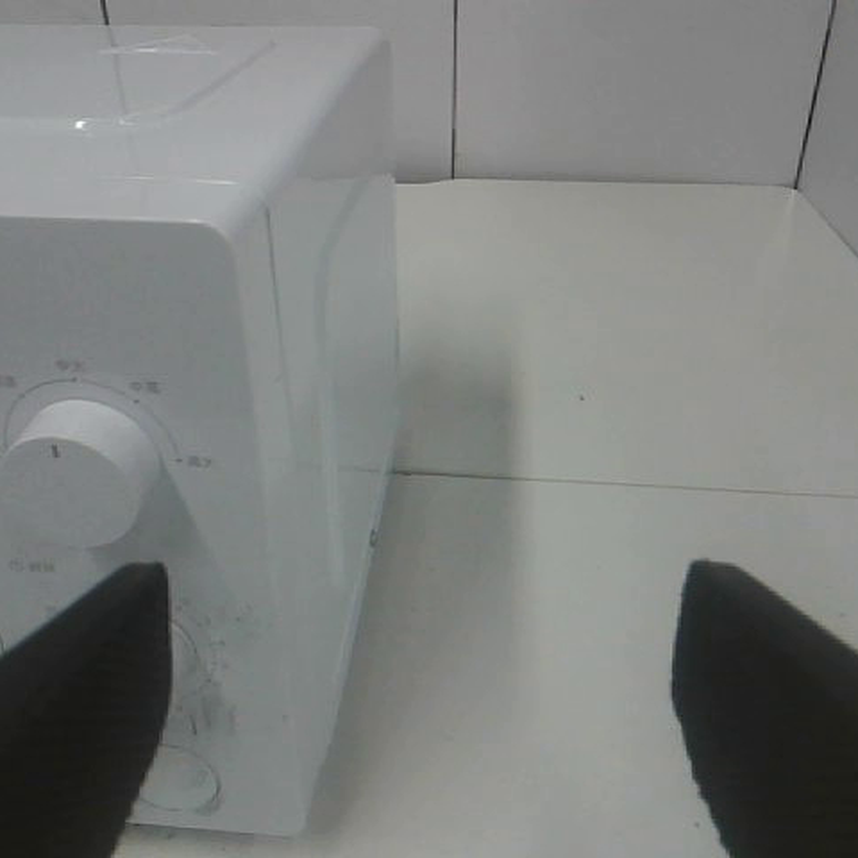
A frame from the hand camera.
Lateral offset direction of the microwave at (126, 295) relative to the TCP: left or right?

left

